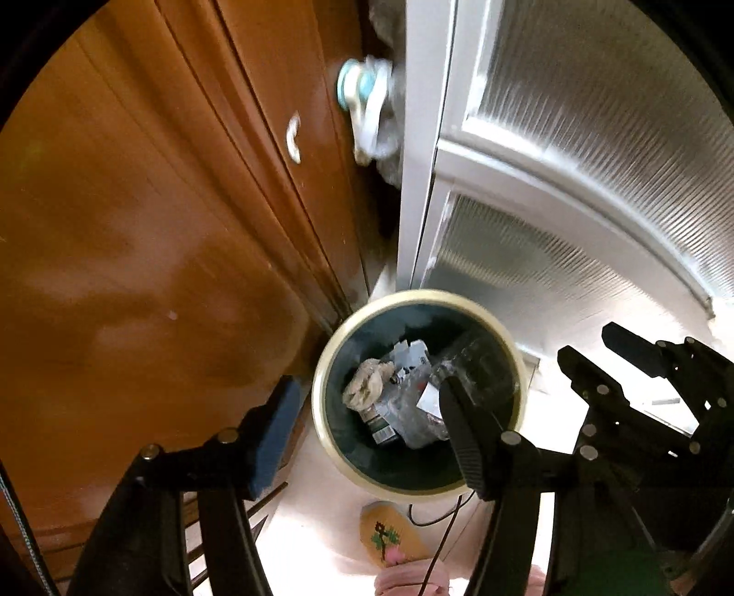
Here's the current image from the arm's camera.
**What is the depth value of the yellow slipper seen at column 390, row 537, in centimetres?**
39.1 cm

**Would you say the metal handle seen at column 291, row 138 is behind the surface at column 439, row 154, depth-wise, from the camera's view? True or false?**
false

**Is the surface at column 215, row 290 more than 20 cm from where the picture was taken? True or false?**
false

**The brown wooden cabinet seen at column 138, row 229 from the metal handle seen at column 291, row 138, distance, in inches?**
2.7 in

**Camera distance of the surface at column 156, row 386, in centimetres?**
8.1 cm

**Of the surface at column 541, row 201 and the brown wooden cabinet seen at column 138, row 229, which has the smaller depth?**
the brown wooden cabinet seen at column 138, row 229

